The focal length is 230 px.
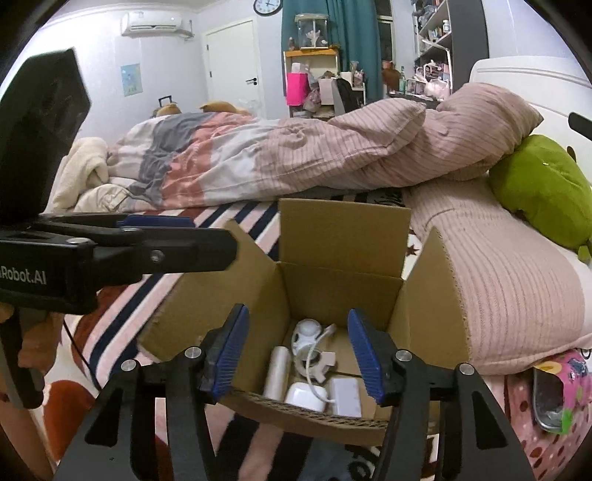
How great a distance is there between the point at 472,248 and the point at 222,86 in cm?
356.0

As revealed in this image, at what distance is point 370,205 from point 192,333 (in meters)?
0.18

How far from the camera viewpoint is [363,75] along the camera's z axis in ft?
6.10

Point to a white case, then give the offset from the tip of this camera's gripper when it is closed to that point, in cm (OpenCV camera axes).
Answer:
[306, 396], offset (1.1, 11.5, 7.8)

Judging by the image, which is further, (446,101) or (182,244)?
(446,101)

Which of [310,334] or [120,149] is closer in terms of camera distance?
[310,334]

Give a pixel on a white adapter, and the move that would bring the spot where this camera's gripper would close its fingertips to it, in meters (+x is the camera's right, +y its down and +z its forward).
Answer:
(346,396), offset (0.051, 0.112, 0.070)

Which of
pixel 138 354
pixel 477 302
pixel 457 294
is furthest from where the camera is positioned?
pixel 138 354

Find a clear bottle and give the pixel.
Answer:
(278,371)

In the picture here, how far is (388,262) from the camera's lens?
20.7 centimetres

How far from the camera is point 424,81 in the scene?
3.251 feet

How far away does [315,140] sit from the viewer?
1.621ft

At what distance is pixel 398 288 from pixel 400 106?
1.169 feet

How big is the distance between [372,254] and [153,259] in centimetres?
18.6

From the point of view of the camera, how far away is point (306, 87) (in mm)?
2073

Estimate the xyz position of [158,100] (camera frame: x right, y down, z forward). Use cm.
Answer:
(-166.1, -183.7, 191.7)

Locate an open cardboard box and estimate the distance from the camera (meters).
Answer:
(340, 281), 0.236 meters

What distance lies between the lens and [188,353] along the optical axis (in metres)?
0.07

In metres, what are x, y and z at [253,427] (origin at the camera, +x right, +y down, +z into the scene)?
(-0.047, 0.194, 0.196)

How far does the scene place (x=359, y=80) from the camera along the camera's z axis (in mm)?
1890

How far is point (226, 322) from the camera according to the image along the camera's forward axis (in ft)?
0.32

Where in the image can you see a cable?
(309, 372)
